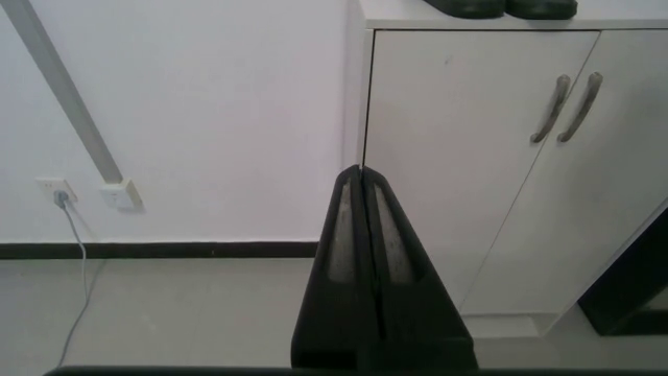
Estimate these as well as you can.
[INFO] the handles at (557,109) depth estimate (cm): 33.4
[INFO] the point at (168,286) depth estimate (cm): 77.9
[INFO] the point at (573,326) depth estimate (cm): 74.6
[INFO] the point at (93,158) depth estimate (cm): 62.3
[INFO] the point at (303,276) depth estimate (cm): 80.1
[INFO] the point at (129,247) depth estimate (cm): 79.8
